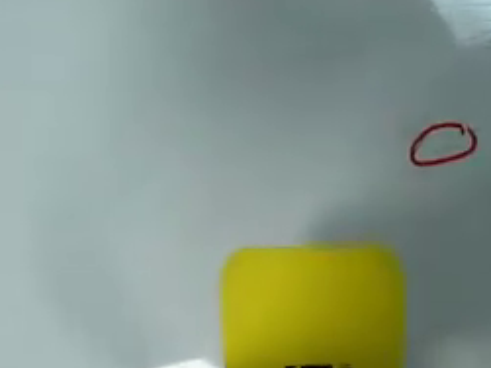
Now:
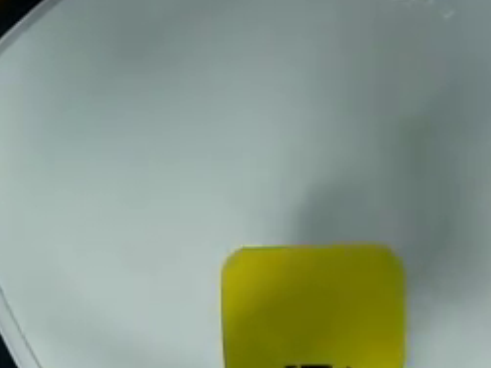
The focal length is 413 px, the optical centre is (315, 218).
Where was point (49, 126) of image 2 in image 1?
out of view
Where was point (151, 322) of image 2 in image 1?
out of view
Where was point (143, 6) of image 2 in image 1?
out of view
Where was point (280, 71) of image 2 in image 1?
[142, 4]
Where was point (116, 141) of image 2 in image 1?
[26, 38]
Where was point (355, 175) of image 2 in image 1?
[149, 88]
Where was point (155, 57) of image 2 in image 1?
out of view
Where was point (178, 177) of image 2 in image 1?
[44, 68]
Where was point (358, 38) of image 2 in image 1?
out of view
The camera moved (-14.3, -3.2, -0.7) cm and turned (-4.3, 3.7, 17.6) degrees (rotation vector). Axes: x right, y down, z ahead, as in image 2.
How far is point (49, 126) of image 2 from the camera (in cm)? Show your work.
In image 1: out of view, so can't triangulate
Depth: about 20.6 cm
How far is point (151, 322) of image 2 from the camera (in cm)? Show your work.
In image 1: out of view, so can't triangulate
Depth: about 19.2 cm
